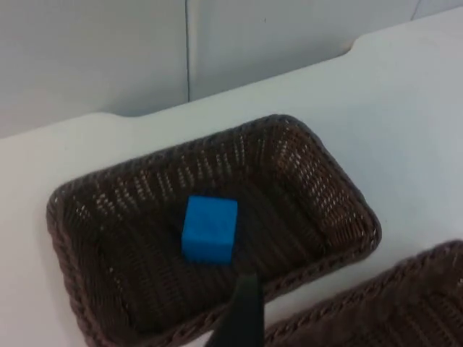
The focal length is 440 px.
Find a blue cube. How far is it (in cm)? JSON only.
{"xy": [207, 236], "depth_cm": 41.8}
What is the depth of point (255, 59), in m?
0.655
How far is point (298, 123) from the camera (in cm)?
51.2
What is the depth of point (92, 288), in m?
0.394
